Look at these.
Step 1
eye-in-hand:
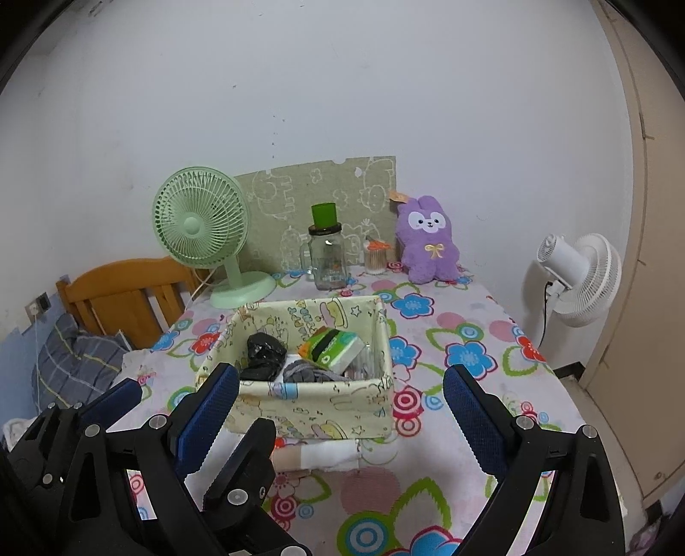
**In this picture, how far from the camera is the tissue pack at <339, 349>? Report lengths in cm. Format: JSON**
{"result_cm": 29.1}

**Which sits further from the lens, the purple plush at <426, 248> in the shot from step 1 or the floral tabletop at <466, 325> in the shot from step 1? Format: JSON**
{"result": "purple plush"}

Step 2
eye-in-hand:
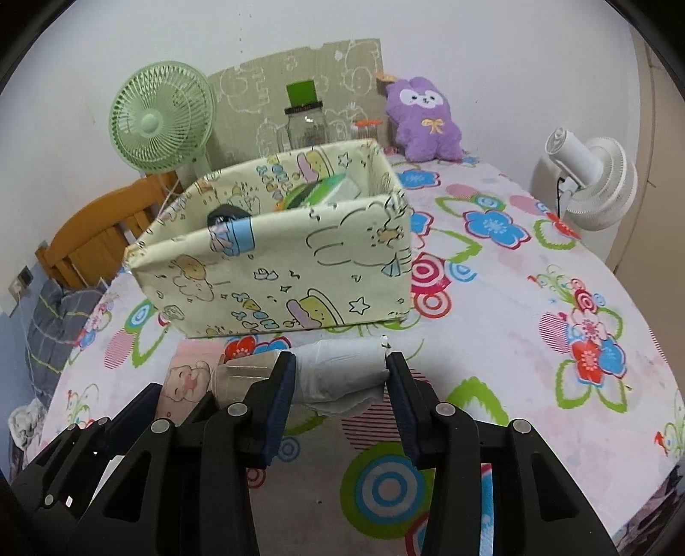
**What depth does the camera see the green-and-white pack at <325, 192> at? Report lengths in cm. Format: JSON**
{"result_cm": 19.4}

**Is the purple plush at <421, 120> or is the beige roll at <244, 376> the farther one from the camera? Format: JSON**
{"result": "purple plush"}

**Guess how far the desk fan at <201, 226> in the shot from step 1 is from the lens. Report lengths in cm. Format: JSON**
{"result_cm": 44.1}

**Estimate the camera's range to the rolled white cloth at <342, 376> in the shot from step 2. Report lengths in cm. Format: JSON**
{"result_cm": 11.3}

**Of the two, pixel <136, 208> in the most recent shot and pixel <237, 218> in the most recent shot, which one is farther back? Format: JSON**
{"result": "pixel <136, 208> in the most recent shot"}

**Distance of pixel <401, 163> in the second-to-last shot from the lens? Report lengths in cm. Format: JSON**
{"result_cm": 60.0}

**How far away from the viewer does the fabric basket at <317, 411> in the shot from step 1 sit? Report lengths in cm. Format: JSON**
{"result_cm": 23.5}

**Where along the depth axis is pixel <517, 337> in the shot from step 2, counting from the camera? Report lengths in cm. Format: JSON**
{"result_cm": 16.0}

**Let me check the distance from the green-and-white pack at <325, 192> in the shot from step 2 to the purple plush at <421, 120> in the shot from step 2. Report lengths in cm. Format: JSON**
{"result_cm": 37.1}

